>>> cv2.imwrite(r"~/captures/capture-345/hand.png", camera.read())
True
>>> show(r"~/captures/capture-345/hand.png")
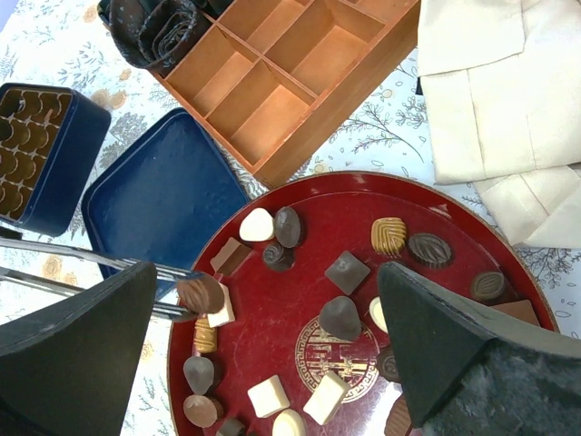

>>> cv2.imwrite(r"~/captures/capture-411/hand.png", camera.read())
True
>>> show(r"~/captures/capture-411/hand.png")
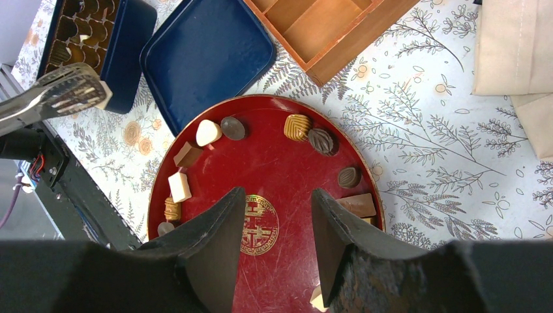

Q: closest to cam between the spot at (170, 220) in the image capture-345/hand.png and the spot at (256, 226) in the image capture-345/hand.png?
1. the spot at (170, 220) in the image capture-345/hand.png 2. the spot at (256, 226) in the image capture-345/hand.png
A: 2
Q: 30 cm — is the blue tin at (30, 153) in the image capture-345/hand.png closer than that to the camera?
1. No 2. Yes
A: 1
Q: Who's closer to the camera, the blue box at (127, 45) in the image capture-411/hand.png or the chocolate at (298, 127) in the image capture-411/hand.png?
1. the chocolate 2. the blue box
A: 1
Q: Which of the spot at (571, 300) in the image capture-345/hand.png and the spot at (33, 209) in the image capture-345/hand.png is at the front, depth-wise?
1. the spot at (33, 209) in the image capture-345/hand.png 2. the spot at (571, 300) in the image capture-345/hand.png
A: 2
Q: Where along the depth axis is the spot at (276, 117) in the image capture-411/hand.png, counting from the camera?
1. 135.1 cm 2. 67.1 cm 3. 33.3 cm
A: 3
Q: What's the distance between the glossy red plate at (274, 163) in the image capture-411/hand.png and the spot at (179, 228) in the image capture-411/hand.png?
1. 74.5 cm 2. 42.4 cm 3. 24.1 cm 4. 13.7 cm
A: 3
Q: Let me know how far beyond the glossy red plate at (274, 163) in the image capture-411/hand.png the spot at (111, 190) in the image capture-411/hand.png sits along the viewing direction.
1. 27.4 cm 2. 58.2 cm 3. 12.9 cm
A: 3
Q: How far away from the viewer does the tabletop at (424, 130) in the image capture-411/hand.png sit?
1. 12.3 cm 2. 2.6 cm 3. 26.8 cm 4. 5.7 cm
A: 3
